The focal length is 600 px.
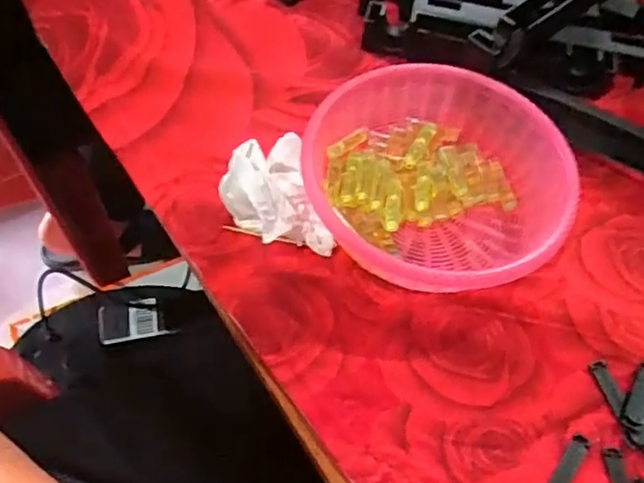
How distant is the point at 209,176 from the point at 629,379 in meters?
0.296

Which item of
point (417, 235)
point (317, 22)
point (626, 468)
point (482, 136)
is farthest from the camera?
point (317, 22)

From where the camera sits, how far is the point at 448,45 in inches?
18.55

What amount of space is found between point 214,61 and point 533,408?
0.342 meters

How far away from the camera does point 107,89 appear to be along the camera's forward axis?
1.470ft

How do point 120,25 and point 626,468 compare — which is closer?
point 626,468

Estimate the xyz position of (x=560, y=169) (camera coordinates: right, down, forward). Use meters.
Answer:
(0.157, -0.047, 0.397)

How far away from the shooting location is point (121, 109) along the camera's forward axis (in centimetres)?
43.8

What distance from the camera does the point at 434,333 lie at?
0.362m

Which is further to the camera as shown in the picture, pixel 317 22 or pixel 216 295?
pixel 317 22

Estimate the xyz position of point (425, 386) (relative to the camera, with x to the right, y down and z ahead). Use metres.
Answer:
(0.061, 0.086, 0.349)

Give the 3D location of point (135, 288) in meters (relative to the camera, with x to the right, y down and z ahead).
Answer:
(-0.237, 0.060, 0.752)

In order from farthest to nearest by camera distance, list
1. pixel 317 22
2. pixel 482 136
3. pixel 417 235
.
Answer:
pixel 317 22, pixel 482 136, pixel 417 235

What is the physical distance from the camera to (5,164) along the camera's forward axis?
1.852ft

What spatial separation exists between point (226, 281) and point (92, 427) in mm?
132

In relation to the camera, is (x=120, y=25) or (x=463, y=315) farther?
(x=120, y=25)

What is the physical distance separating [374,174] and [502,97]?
0.335 feet

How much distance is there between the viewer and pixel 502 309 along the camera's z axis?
14.74 inches

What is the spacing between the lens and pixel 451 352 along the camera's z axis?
358 mm

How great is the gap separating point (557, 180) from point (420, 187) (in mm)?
89

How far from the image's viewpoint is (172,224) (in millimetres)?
382

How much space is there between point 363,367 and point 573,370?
0.422 feet

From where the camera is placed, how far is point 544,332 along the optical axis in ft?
1.211
